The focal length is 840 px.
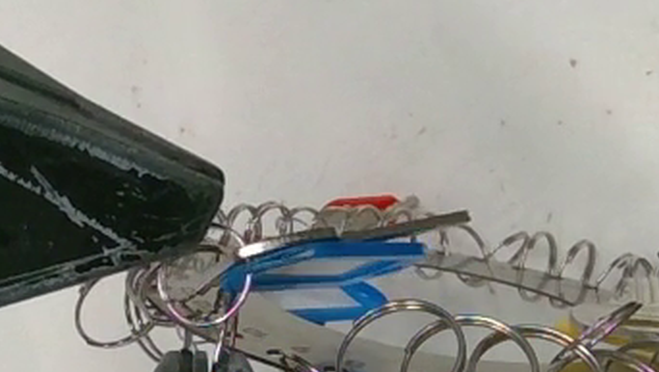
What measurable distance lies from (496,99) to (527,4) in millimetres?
31

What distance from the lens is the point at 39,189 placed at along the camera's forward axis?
0.130 m

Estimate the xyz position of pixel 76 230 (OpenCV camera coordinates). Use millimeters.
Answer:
(-42, 7, 134)

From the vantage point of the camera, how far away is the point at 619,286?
265mm

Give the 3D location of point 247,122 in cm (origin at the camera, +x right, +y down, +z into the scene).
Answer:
(-3.7, -2.8, 37.4)

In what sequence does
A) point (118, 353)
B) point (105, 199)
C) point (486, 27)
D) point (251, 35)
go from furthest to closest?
point (118, 353) > point (251, 35) > point (486, 27) > point (105, 199)

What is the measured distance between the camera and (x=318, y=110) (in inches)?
13.72

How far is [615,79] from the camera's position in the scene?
27.2 centimetres

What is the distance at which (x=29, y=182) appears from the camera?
130 mm

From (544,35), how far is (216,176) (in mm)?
176

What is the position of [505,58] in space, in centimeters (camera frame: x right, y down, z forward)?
(5.8, -4.2, 29.5)

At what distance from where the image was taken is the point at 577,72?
10.99 inches

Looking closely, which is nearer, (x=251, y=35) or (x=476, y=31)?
(x=476, y=31)

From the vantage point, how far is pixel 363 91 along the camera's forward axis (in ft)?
1.095

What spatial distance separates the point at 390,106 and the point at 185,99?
11.9 centimetres

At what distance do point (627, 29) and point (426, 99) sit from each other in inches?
2.84

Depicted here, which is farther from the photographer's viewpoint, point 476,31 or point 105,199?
point 476,31

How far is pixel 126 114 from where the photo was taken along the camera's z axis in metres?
0.432

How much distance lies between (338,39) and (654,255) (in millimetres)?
145

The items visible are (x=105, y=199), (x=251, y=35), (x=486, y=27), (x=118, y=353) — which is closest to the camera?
(x=105, y=199)

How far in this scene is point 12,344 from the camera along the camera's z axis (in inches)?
20.52
